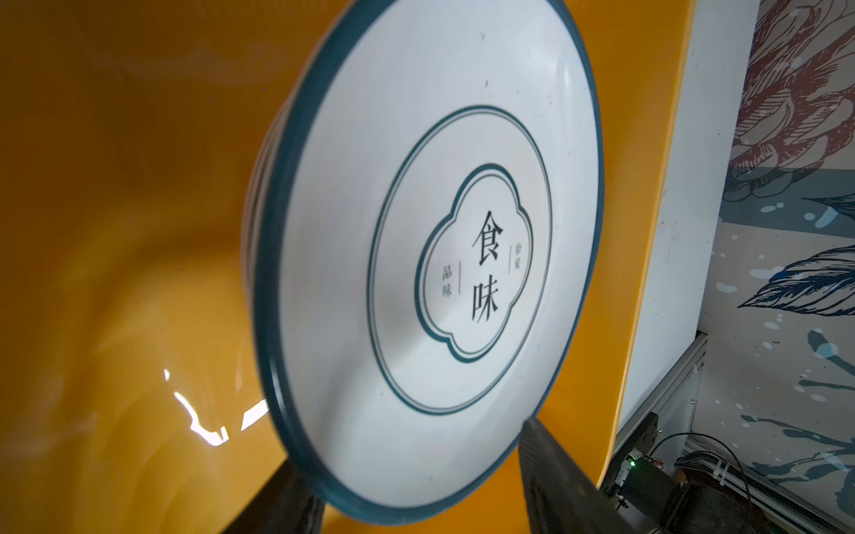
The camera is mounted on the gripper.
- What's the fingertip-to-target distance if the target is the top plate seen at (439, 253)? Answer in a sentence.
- From the fingertips, the distance to the top plate seen at (439, 253) comes to 2.2 inches.
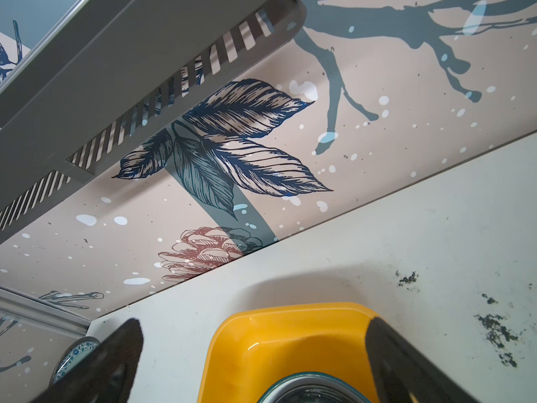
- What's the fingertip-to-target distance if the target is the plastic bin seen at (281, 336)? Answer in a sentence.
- From the fingertips, the distance to the plastic bin seen at (281, 336) comes to 11.3 inches.
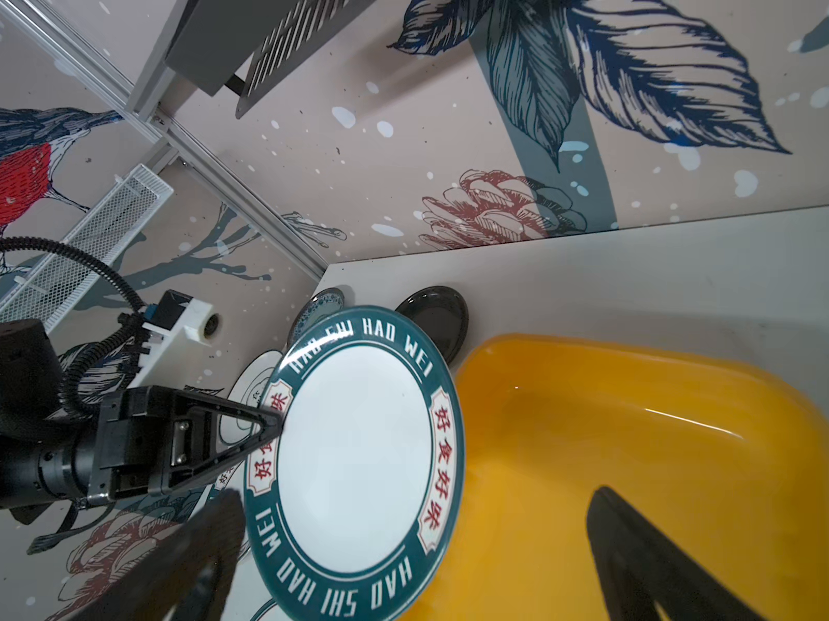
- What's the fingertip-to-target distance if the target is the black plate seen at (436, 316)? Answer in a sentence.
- From the fingertips, the distance to the black plate seen at (436, 316) comes to 16.3 inches.
